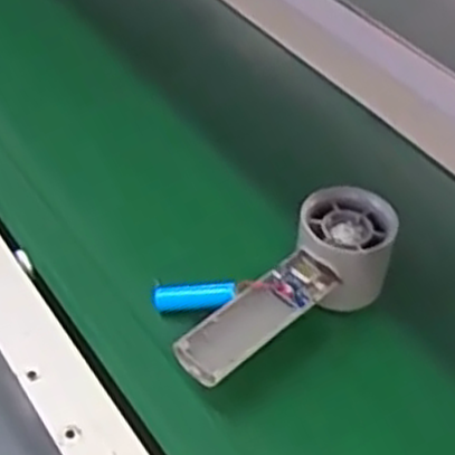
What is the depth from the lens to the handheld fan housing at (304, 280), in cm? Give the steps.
Opposite edges: (380, 196), (206, 387)
Actual size parallel to the image plane ≈ 15.3 cm
Size in pixels = sqrt((380 - 206)^2 + (387 - 196)^2) = 258 px
Focal length ≈ 890 px
Depth = focal length * actual size / size in pixels = 890 * 15.3 / 258 = 52.8 cm
